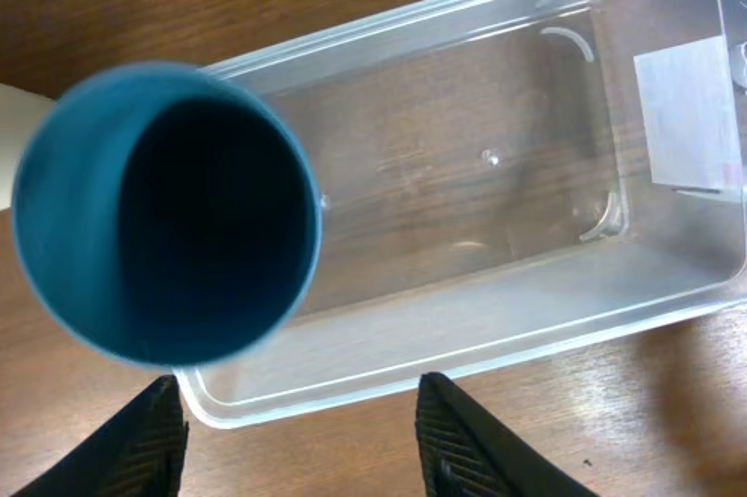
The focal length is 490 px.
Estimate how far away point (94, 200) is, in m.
0.18
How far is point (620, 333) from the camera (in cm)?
25.3
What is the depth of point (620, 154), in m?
0.33
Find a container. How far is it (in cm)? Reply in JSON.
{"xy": [540, 142], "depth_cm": 33.3}
